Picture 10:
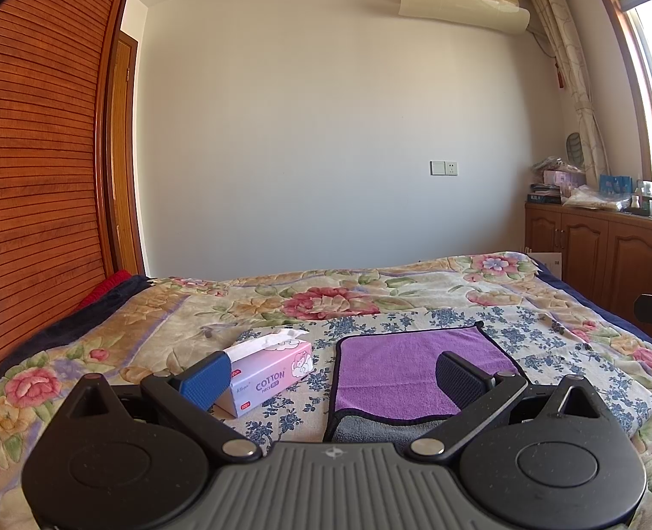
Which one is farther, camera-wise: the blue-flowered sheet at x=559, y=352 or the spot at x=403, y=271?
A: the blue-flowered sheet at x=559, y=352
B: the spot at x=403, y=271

B

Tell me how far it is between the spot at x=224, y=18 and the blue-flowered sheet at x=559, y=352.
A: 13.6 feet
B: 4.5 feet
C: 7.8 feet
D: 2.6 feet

C

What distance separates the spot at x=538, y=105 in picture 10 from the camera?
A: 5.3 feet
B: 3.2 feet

A

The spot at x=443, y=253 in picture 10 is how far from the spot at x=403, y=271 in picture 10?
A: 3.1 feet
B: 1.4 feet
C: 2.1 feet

A

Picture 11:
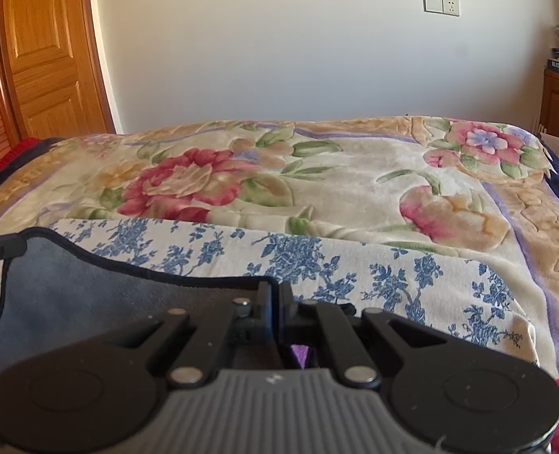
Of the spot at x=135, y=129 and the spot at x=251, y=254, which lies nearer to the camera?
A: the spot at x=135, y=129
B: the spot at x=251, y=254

B

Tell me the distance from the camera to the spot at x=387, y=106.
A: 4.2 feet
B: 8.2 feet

A

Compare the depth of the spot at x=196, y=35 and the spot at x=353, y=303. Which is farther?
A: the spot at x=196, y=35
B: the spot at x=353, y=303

A

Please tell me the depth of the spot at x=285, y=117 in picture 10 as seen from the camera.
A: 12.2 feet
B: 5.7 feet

B

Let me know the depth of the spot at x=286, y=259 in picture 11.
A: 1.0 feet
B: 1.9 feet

A

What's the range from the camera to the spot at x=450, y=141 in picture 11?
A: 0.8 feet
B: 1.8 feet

B

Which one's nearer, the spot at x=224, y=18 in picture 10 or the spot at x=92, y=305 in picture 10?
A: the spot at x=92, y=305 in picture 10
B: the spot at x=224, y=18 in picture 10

A

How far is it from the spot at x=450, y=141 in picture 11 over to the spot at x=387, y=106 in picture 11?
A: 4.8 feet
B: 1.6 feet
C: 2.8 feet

C

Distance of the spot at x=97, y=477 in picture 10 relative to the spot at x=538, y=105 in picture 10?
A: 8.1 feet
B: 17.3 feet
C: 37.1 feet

A

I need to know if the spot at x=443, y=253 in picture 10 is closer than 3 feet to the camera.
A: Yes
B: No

B

